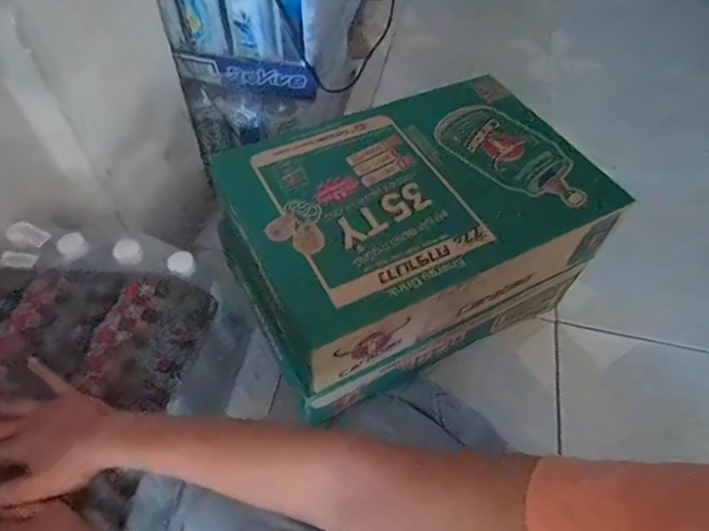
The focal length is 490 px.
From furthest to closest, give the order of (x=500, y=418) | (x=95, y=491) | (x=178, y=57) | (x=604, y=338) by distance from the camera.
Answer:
(x=500, y=418)
(x=604, y=338)
(x=178, y=57)
(x=95, y=491)

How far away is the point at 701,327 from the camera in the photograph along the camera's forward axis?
77.1 centimetres

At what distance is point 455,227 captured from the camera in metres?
0.512

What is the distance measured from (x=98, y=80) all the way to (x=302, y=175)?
0.855ft

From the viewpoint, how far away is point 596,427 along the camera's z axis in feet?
2.588

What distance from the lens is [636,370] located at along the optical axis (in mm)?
785

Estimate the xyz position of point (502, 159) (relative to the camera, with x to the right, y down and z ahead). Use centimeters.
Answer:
(17.3, -12.4, 57.1)

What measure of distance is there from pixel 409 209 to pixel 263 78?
1.080ft

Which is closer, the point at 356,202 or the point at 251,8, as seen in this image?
the point at 356,202

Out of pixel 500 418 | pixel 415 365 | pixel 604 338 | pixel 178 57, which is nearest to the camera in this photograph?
pixel 415 365

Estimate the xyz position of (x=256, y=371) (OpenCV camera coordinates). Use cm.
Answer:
(-14.3, 15.5, 71.0)

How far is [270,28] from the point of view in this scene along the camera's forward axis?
640mm

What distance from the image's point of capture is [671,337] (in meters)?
0.768

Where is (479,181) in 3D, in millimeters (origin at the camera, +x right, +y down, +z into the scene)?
(147, -99, 572)

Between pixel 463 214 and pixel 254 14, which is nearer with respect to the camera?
pixel 463 214

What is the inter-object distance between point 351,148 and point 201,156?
35.8 centimetres

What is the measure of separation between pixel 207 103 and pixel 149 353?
0.435 meters

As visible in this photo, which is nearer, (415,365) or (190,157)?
(415,365)

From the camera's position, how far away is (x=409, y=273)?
473 mm

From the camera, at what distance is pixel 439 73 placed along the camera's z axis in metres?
1.013

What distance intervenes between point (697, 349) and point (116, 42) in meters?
0.925

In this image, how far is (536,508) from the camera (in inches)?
9.12
